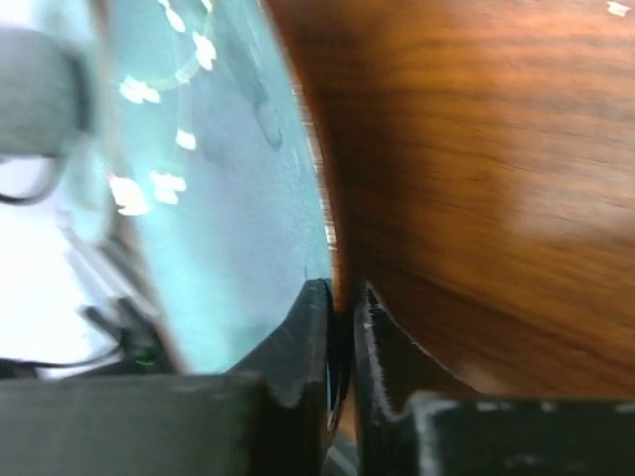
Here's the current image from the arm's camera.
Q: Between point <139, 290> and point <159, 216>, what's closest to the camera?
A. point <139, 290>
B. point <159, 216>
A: B
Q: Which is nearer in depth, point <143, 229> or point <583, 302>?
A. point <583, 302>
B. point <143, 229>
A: A
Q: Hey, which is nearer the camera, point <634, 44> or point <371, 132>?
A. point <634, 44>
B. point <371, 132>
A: A
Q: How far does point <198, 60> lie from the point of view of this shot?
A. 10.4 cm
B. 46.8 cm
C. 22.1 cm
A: C
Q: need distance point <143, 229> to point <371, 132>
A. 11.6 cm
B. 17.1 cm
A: B
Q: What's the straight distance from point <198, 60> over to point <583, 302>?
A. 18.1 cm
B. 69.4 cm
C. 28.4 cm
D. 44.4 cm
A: A
